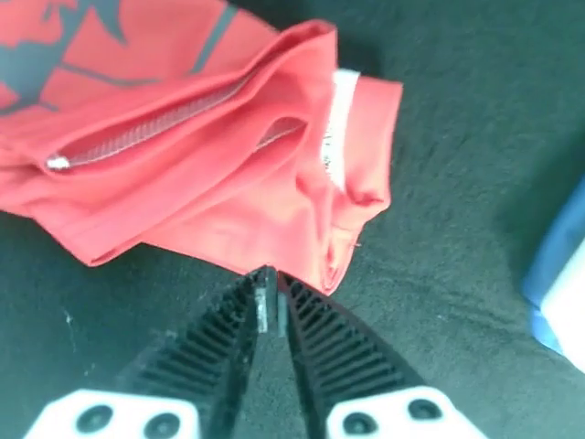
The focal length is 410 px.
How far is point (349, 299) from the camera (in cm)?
21.7
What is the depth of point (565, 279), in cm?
17.9
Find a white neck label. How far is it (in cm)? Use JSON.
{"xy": [340, 120], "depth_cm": 16.2}
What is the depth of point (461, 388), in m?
0.236
